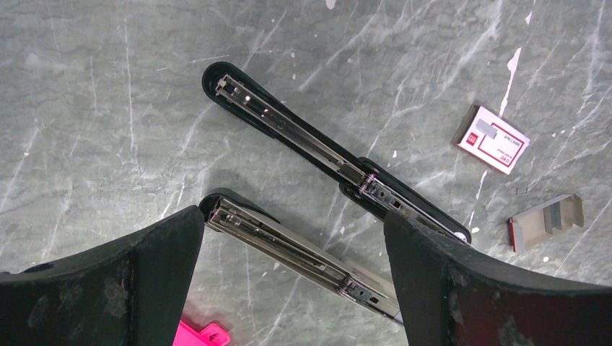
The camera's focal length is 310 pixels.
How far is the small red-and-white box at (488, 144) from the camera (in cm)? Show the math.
Actual size ≈ 3.8 cm
Endpoints: (479, 158), (503, 121)
Size in pixels = √((503 − 479)² + (158 − 121)²) = 44 px
Depth = focal length × actual size ÷ size in pixels = 310 × 3.8 ÷ 44 = 26.8 cm
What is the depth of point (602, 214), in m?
0.353
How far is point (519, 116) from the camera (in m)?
0.293
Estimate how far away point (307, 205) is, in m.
0.271
